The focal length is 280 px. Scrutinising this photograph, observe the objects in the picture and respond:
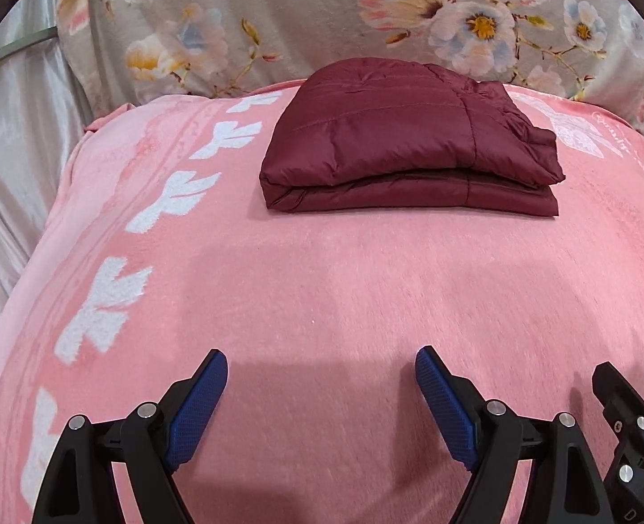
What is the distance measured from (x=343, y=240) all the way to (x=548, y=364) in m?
0.15

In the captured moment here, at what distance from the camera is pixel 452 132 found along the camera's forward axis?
16.4 centimetres

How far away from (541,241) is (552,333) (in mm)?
81

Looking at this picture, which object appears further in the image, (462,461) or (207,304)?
(207,304)

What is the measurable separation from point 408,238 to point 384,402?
0.353 feet

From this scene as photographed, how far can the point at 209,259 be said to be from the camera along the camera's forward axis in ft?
0.63

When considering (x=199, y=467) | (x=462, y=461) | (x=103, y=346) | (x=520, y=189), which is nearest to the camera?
(x=462, y=461)

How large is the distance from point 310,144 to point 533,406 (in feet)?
0.70

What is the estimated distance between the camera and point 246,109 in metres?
0.43

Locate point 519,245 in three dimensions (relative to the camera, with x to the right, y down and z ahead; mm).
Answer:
(139, -14, 159)

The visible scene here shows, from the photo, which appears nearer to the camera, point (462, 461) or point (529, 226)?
point (462, 461)

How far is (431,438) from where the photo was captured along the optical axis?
0.09 metres

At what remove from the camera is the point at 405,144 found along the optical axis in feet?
0.56

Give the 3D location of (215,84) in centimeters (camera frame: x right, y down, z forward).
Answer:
(-24.9, -42.2, 52.0)

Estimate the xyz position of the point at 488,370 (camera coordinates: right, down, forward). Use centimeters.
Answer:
(8.0, 5.1, 10.8)

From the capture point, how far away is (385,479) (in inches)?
3.33

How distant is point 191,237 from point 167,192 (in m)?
0.12

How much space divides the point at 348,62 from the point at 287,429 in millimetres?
403

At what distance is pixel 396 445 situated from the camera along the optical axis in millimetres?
95

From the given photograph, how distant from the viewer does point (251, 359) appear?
0.435ft

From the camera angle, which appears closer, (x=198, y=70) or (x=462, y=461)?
(x=462, y=461)

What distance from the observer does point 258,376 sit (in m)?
0.12

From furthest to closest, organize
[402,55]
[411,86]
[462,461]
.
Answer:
1. [402,55]
2. [411,86]
3. [462,461]
